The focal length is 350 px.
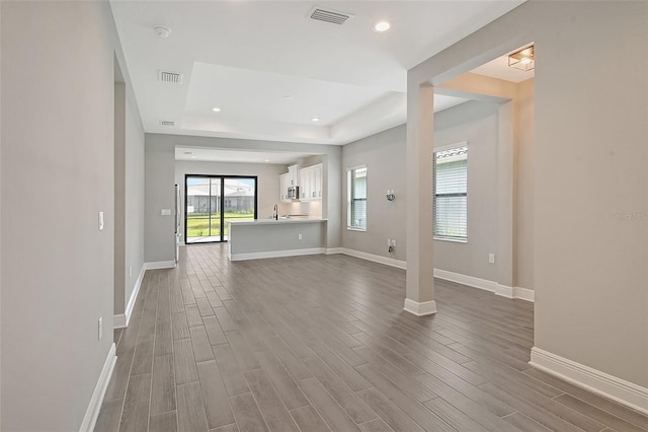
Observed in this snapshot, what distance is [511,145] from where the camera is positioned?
15.2 ft

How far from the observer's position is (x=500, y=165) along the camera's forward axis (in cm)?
477

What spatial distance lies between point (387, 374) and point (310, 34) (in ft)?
9.59

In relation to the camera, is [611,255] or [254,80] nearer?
[611,255]

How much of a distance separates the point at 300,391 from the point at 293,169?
9291mm

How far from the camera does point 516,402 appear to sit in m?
2.13

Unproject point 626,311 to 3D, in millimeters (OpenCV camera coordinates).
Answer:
(1829, 579, 2102)

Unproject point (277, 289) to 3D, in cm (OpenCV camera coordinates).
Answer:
(-66, 106, 501)

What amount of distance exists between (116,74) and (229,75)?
1.63 m

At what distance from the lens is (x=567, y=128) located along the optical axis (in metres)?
2.42

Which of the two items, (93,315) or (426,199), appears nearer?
(93,315)

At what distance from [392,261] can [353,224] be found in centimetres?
176

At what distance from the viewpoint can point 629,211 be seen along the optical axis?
6.87ft

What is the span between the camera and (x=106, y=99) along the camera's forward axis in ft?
8.16

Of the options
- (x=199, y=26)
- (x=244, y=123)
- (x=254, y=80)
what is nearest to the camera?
(x=199, y=26)

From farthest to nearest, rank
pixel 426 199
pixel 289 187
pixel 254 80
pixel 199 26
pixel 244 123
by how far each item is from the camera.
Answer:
pixel 289 187
pixel 244 123
pixel 254 80
pixel 426 199
pixel 199 26

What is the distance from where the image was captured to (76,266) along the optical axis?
1670mm

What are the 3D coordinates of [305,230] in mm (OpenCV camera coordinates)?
(-455, 357, 8438)

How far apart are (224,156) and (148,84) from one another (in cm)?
642

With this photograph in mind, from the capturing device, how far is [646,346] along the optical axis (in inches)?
78.8

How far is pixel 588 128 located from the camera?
2293 millimetres

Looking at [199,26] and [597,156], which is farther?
[199,26]

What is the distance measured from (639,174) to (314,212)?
864cm
